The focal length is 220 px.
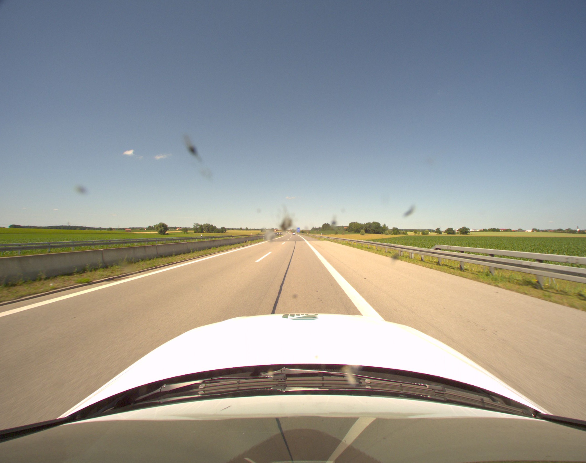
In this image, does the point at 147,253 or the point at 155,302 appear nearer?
the point at 155,302

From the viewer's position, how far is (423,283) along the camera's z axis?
20.8 ft

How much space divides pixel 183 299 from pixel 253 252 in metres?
13.2

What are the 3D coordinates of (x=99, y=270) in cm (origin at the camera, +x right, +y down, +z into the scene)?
(-783, 156, 867)

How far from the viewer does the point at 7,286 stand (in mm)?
5889

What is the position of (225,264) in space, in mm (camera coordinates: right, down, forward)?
(-3675, 1723, 11214)

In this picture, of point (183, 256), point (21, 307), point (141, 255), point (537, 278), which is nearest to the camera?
point (21, 307)

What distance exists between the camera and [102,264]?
9.00 m

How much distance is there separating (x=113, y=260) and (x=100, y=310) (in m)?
6.69

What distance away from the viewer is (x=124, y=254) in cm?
1043

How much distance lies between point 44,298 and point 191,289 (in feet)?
11.5

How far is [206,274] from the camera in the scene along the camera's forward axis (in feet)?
27.9

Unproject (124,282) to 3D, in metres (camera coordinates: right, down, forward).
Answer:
(-5.71, 1.72, 7.24)

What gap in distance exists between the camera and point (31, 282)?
21.4 feet

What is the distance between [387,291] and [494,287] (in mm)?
2907

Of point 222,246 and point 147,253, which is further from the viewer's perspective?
point 222,246

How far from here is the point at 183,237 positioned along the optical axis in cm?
4056

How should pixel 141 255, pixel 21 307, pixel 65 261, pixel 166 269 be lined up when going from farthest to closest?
pixel 141 255
pixel 166 269
pixel 65 261
pixel 21 307

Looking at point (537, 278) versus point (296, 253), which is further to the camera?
point (296, 253)

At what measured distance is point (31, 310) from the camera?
15.2 feet

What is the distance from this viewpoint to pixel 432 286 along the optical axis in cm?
602

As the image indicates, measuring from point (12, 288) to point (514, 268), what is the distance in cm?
1376

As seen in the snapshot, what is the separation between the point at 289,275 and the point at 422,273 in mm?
4783
